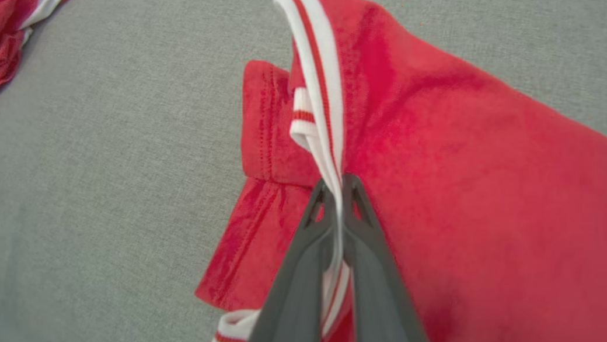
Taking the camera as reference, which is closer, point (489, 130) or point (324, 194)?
point (324, 194)

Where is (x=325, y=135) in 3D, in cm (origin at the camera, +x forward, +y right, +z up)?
(9.7, 0.8, 1.2)

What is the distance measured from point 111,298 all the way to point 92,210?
0.227 ft

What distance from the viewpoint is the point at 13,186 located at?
0.883ft

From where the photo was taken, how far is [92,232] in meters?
0.233

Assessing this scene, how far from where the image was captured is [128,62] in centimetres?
26.6

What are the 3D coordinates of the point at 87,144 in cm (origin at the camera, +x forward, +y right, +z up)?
(25.3, -18.2, 2.3)

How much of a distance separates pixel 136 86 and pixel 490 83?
0.272 metres

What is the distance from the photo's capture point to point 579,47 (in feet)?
0.578

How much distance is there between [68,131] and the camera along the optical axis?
10.36 inches

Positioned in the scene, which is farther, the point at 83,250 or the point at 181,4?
the point at 181,4

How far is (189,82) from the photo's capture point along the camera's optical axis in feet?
0.790

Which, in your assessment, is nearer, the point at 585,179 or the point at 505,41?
the point at 585,179

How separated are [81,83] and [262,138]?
9.05 inches

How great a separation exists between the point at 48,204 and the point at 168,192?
0.395 feet

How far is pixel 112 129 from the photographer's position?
24.9 centimetres

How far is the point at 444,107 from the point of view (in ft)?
0.508

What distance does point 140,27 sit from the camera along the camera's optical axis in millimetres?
277

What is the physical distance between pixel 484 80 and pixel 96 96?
0.309 metres

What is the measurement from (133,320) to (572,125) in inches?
12.19

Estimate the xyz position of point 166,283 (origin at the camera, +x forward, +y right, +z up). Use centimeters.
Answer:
(20.7, -9.4, -7.7)

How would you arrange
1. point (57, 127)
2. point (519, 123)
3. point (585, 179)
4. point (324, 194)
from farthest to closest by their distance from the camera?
1. point (57, 127)
2. point (519, 123)
3. point (585, 179)
4. point (324, 194)

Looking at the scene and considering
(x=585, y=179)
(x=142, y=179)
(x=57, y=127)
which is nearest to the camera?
(x=585, y=179)
